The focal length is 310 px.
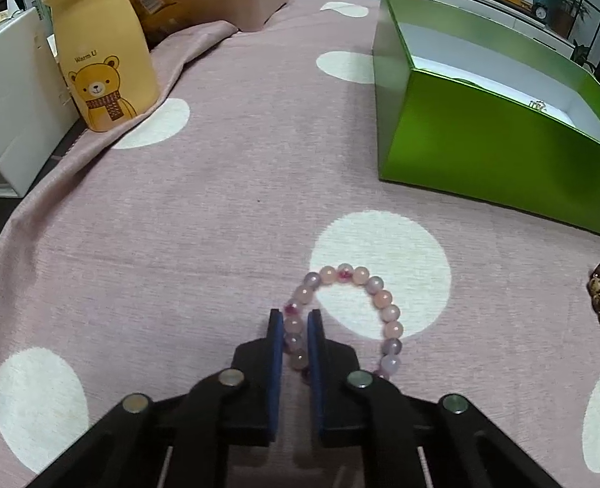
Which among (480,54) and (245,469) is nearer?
(245,469)

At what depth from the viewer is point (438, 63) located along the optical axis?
0.883 feet

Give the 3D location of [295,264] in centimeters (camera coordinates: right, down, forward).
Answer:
(-0.2, 1.0, 14.4)

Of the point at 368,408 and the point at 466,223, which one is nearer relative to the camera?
the point at 368,408

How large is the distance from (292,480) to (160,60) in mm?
320

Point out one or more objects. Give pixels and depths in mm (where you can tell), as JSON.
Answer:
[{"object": "table cloth", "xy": [193, 233], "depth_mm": 150}, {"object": "pink bead bracelet", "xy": [347, 316]}, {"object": "yellow bear bottle", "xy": [102, 46], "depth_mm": 144}]

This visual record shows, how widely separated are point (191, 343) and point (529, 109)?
0.624ft

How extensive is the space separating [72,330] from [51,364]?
0.02m

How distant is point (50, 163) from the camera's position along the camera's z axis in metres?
0.18

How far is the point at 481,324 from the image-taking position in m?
0.13

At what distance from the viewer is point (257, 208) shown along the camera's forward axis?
16.0cm

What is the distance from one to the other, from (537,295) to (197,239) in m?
0.19

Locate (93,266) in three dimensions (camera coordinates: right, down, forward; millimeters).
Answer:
(-108, 12, 137)

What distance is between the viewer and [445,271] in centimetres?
14.6

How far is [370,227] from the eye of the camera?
0.16m

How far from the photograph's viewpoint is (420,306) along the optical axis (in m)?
0.14

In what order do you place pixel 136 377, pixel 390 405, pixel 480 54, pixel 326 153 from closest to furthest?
1. pixel 390 405
2. pixel 136 377
3. pixel 326 153
4. pixel 480 54

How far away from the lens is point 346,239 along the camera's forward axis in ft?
0.50
